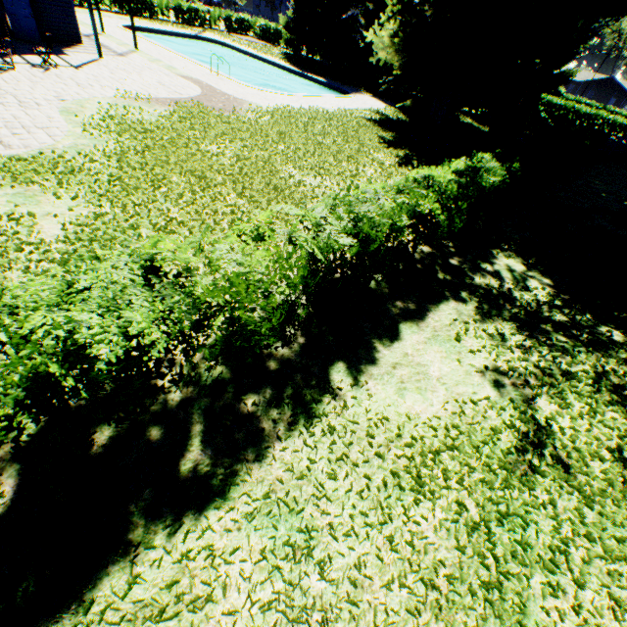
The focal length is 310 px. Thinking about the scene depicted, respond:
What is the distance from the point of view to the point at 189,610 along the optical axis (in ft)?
8.34

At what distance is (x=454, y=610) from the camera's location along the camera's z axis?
271 cm

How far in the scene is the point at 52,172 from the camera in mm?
7348

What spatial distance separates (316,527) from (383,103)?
92.3ft

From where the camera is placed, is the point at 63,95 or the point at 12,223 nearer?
the point at 12,223

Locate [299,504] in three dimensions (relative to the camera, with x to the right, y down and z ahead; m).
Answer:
(-0.15, 1.99, 3.28)

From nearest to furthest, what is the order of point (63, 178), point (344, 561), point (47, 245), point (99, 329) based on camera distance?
point (99, 329) < point (344, 561) < point (47, 245) < point (63, 178)

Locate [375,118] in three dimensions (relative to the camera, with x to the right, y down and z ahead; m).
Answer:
(3.85, -12.09, 19.39)

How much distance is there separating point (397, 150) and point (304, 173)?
697cm

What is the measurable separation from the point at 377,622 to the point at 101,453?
3108 millimetres

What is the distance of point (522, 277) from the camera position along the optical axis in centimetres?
808

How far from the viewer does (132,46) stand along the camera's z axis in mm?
20562

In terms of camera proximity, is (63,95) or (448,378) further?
(63,95)

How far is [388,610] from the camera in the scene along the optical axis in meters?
2.70

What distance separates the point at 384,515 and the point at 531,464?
2038mm

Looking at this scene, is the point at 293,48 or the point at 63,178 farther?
the point at 293,48

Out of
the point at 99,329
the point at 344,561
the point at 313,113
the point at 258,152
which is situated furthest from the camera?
the point at 313,113

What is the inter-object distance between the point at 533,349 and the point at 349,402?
383 cm

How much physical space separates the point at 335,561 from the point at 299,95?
23035mm

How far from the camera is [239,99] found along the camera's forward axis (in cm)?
1606

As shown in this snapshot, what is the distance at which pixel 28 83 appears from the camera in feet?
37.9

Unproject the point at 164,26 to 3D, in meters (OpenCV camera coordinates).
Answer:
(-15.07, -28.91, 31.62)

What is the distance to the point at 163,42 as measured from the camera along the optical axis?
2930cm
